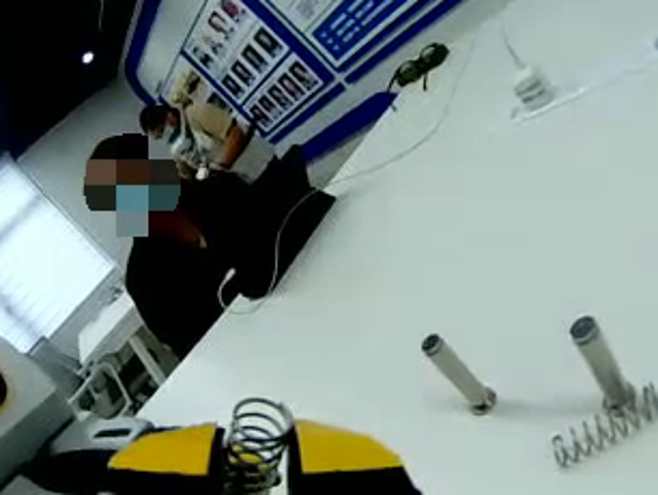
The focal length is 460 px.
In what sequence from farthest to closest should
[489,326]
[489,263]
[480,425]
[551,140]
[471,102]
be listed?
[471,102] > [551,140] > [489,263] > [489,326] > [480,425]

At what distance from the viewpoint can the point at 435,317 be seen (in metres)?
0.33

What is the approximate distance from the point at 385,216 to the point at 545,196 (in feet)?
0.82

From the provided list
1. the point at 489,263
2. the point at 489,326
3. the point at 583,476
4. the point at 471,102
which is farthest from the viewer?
the point at 471,102

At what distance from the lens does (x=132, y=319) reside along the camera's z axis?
193.5cm

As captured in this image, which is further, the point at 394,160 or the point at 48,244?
the point at 48,244

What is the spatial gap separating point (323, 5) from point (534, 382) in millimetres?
2747

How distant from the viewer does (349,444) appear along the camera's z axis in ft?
0.32

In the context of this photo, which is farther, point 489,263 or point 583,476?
point 489,263

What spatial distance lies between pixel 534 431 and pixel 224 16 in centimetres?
339.3

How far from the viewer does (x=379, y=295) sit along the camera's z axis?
1.382 ft

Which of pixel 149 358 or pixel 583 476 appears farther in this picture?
pixel 149 358

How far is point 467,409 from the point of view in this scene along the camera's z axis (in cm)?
23.9

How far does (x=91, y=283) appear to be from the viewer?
4.07m

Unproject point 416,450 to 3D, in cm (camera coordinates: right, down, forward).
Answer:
(5.4, 11.8, 24.3)

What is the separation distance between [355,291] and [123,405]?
192.7 centimetres

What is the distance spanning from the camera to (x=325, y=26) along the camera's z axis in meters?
2.63

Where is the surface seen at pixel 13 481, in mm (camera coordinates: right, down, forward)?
(-133, 109, 145)

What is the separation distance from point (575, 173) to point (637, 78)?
4.91 inches

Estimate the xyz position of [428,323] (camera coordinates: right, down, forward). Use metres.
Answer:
(0.076, 0.057, 0.333)

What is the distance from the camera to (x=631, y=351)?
0.18 meters

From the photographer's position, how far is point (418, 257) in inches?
16.63

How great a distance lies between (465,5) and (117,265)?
3908mm
